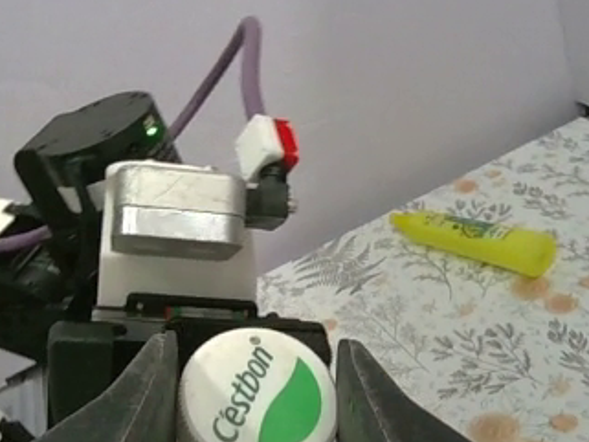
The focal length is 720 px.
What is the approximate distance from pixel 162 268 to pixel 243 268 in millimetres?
30

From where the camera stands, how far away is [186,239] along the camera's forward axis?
22.4 cm

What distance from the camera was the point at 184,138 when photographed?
0.83 meters

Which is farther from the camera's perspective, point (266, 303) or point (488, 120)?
point (488, 120)

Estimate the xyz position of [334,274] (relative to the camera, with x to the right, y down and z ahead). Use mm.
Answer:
(46, 63, 845)

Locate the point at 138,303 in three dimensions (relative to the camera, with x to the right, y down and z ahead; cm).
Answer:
(-5.7, 3.0, 26.2)

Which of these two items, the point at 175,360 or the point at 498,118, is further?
the point at 498,118

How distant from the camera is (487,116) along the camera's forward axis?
3.156 feet

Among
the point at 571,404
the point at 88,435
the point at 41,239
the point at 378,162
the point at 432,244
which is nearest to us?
the point at 88,435

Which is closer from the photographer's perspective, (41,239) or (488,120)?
(41,239)

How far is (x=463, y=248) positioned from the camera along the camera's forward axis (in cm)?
77.8

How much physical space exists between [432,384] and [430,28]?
44.9cm

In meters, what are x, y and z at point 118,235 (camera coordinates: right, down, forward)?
(-0.055, 0.005, 0.222)

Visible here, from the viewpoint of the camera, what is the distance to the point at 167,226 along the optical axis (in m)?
0.22

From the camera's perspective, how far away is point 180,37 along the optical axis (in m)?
0.79

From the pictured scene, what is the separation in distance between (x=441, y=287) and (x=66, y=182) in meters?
0.53

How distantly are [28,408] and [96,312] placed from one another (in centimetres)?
65.1

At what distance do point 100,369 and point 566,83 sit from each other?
0.89 metres

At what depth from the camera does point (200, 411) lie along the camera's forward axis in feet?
0.43

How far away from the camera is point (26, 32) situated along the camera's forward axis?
736 mm

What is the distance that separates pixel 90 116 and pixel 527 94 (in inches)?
30.34

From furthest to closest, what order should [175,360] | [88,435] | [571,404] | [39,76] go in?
[39,76] → [571,404] → [175,360] → [88,435]

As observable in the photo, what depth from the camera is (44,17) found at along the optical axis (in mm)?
737
